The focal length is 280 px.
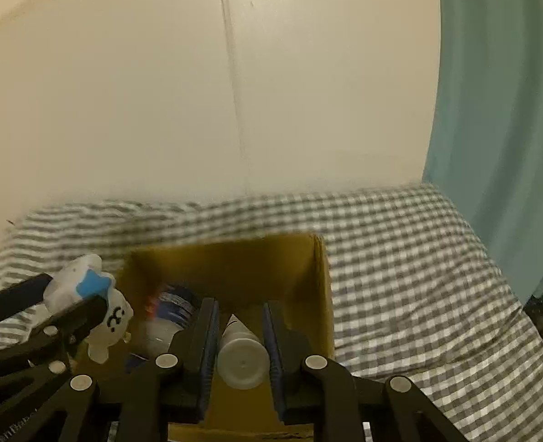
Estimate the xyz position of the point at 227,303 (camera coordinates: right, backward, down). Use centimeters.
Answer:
(-5.3, -33.1, 10.0)

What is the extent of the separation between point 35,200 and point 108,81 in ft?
1.000

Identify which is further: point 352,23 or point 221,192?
point 221,192

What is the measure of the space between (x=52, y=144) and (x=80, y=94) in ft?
0.366

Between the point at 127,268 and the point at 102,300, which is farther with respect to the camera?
the point at 127,268

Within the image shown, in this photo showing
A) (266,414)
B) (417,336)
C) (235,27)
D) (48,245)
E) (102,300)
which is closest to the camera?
(102,300)

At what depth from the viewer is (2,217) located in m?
0.425

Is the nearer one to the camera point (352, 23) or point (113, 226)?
point (352, 23)

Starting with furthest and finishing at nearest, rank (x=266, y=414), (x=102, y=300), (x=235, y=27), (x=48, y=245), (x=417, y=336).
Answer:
(x=48, y=245), (x=235, y=27), (x=417, y=336), (x=266, y=414), (x=102, y=300)

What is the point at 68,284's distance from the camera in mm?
131

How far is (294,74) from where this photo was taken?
0.352 metres

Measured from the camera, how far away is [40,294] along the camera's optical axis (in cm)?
13.2

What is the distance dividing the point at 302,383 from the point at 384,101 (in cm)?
41.9

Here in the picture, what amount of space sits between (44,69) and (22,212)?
1.067ft

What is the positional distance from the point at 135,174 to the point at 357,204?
353mm

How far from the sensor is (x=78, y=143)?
36.8 centimetres

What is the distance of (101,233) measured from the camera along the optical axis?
380mm

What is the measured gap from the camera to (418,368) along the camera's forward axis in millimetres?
250

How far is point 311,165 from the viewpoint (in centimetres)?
44.1

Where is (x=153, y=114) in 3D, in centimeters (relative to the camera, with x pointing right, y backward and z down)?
(-16.8, -36.4, -15.8)

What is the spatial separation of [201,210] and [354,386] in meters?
0.375

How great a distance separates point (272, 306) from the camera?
0.368ft

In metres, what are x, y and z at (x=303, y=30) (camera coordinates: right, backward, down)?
(0.049, -0.312, -0.254)
